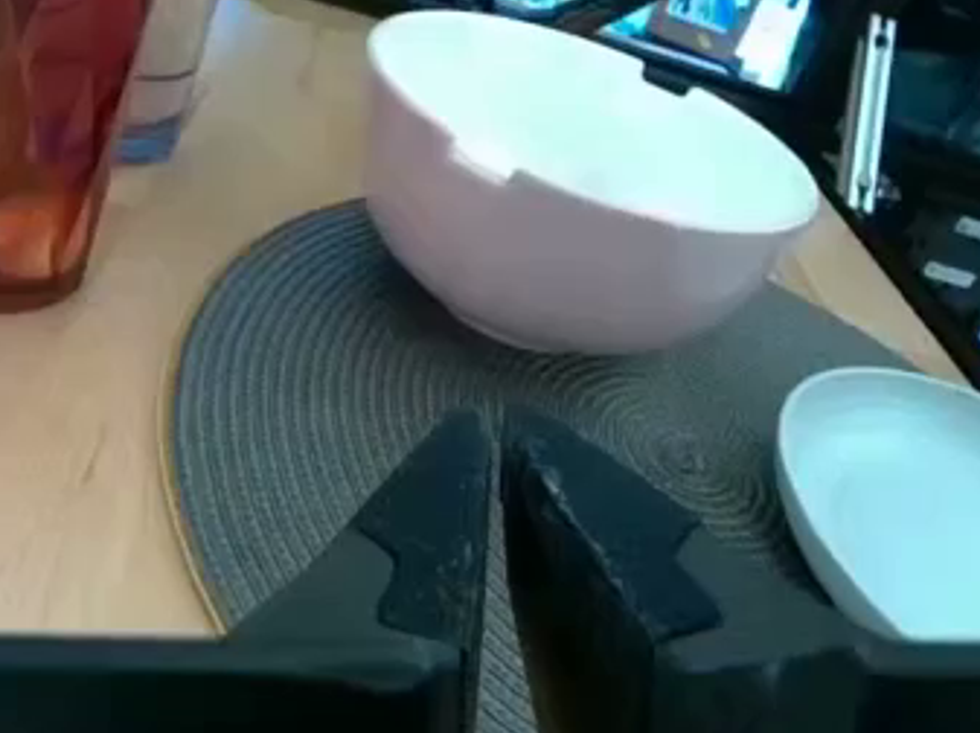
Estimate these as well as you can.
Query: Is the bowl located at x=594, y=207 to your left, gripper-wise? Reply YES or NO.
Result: NO
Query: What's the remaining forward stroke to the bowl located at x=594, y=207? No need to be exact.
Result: 19 centimeters
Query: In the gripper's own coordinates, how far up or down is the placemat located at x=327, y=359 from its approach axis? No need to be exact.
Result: 9 centimeters down
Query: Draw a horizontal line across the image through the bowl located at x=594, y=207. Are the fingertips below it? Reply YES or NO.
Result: YES
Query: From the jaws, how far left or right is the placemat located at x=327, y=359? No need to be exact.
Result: 4 centimeters left
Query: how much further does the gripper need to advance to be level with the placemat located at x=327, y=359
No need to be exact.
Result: 22 centimeters
